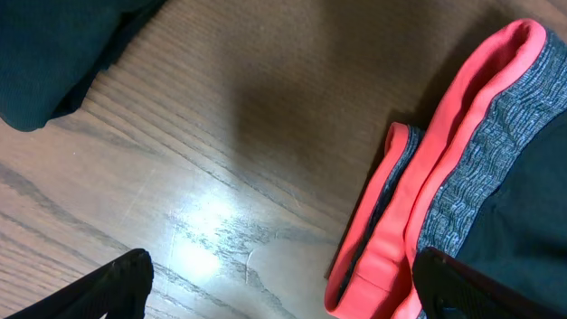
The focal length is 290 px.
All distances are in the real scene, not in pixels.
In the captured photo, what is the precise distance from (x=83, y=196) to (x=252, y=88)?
0.131 metres

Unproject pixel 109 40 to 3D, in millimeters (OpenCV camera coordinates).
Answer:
(-91, -63, 153)

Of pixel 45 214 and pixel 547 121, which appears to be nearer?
pixel 547 121

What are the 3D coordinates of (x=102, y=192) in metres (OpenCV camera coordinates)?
(-0.118, 0.021, 0.190)

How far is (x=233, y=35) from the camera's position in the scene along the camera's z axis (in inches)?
7.22

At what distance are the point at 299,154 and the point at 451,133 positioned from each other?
9.1 cm

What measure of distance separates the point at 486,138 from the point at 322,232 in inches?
4.46

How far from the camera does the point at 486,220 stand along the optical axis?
187 mm

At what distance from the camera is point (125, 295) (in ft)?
0.261

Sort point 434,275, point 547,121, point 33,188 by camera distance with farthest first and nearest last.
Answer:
point 33,188
point 547,121
point 434,275

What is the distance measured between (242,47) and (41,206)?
167 mm

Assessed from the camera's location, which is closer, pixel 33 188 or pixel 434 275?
pixel 434 275

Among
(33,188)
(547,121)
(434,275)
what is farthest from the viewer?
(33,188)

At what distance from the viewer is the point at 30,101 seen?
5.93 inches

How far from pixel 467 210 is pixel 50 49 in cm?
24.5

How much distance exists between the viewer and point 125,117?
186 mm

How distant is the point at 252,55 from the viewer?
0.185 m

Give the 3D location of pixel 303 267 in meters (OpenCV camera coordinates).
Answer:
(0.014, 0.075, 0.202)

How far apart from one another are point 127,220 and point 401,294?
18.0 centimetres

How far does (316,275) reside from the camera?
0.202 m

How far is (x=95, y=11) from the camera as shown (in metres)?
0.142

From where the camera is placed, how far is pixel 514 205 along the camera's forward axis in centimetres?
19.9

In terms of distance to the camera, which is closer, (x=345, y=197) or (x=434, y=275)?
(x=434, y=275)
